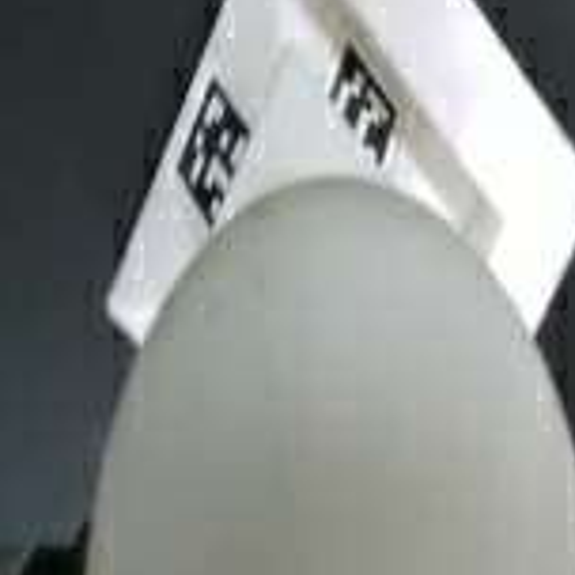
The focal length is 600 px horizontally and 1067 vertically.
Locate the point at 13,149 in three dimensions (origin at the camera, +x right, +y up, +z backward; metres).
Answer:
(-0.087, 0.025, -0.192)

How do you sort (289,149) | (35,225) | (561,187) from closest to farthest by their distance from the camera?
1. (289,149)
2. (561,187)
3. (35,225)

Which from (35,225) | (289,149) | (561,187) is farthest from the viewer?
(35,225)

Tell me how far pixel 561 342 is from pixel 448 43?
8.8 centimetres

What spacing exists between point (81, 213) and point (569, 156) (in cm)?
15.2

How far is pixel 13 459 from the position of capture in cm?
20.9

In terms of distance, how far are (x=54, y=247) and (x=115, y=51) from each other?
0.042m

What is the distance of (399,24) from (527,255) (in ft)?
0.182

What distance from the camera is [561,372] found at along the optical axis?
0.705 ft

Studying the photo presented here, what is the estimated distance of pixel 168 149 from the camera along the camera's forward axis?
187mm

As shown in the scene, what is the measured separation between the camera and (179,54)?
0.626 ft

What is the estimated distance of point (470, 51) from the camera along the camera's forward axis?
16.5 cm

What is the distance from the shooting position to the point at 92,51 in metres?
0.189

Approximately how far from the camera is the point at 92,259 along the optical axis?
0.199 metres

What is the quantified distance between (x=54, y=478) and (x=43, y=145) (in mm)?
65

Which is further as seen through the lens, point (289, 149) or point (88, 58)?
point (88, 58)

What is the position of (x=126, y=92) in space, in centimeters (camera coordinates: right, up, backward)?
(-5.1, 3.5, -19.2)

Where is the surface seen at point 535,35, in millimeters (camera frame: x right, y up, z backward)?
(82, 47, -196)

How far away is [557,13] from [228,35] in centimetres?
10.8

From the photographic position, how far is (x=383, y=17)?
0.162m

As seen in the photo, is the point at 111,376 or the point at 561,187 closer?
the point at 561,187

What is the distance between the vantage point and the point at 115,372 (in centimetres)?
20.6

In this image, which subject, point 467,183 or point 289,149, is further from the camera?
point 467,183
